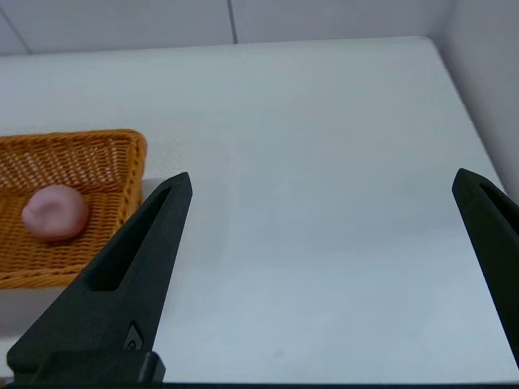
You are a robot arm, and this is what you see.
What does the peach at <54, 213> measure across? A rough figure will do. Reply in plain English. To grasp the peach at <54, 213>, the gripper must open about 7 cm.
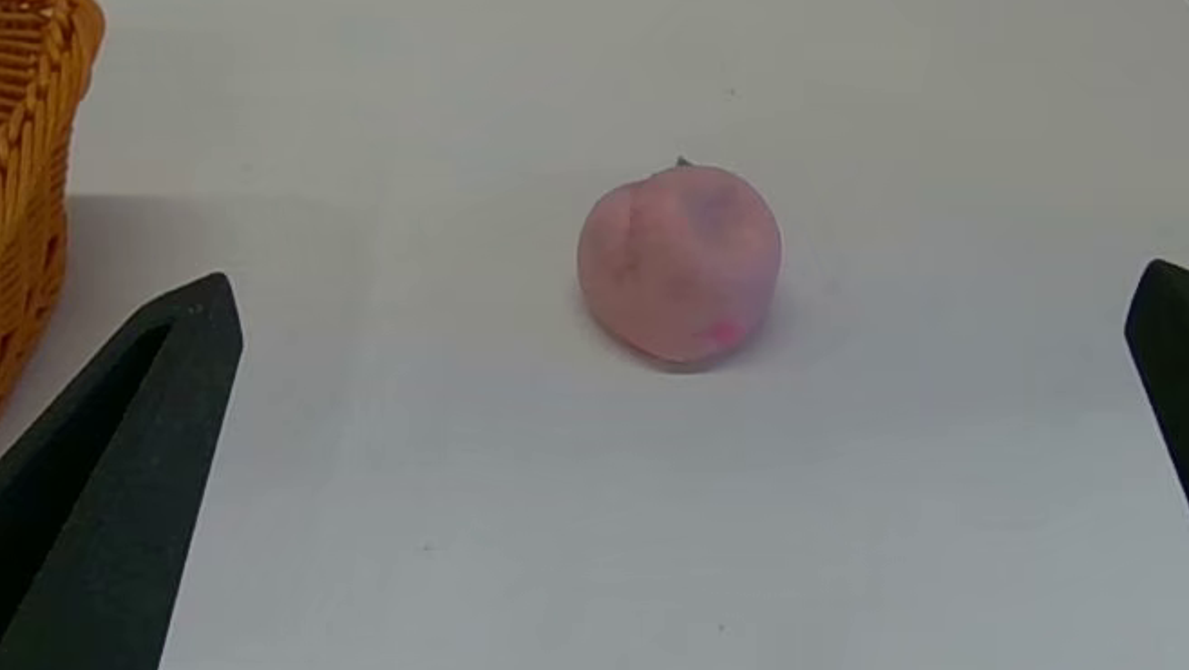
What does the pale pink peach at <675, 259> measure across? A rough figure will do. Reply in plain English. To grasp the pale pink peach at <675, 259>, the gripper must open about 7 cm.
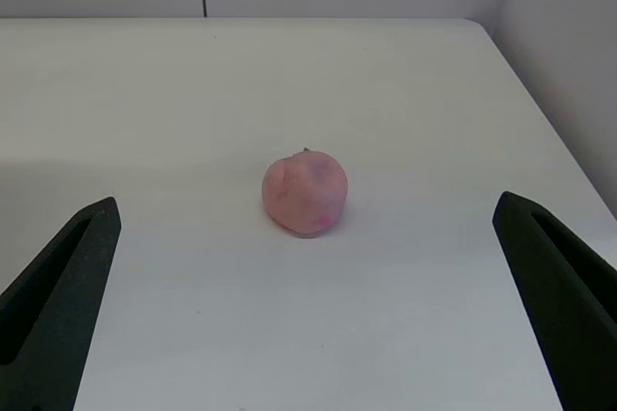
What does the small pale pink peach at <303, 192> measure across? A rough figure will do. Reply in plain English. To grasp the small pale pink peach at <303, 192>, the gripper must open about 7 cm.
